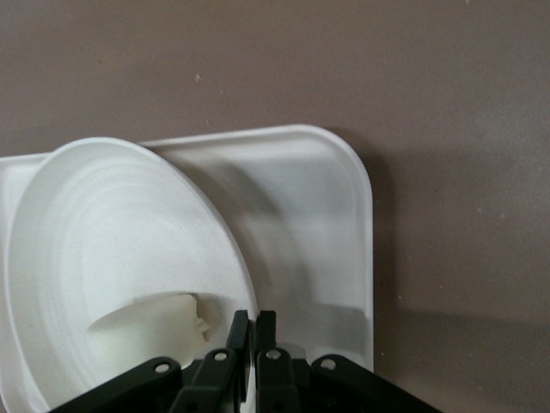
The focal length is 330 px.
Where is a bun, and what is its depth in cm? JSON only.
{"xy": [151, 332], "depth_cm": 16.9}
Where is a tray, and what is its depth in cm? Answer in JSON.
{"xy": [322, 224], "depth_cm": 16.4}
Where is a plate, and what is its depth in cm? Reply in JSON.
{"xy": [113, 242], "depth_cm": 22.0}
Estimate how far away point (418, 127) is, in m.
0.146
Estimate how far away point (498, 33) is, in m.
0.131
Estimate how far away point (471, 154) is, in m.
0.138
